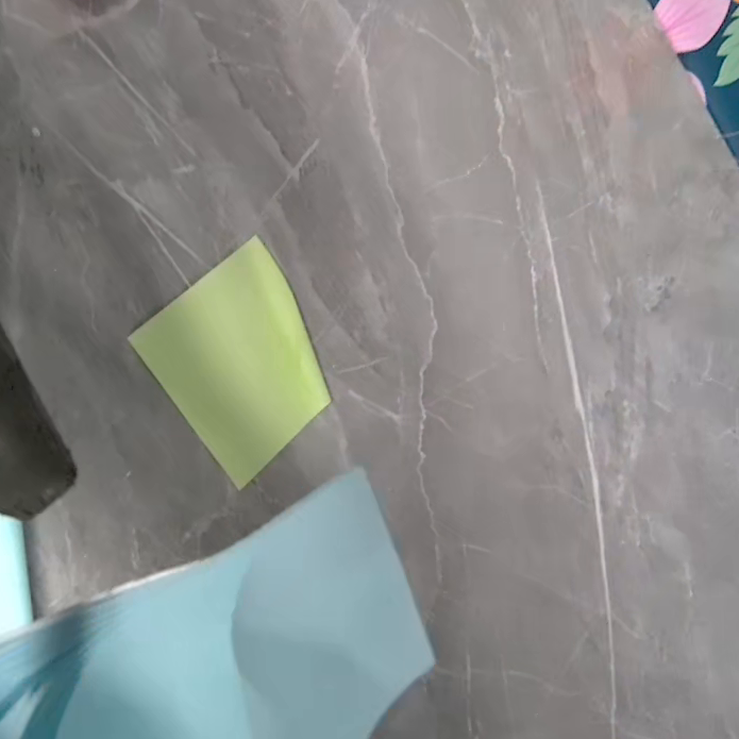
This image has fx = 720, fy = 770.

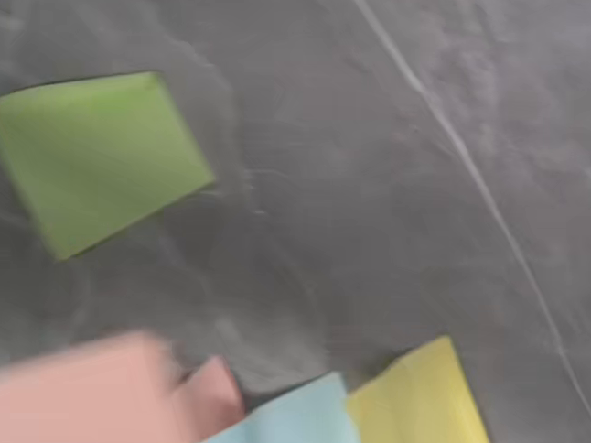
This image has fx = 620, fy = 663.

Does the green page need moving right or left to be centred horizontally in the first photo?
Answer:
right
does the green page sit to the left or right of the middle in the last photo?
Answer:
left
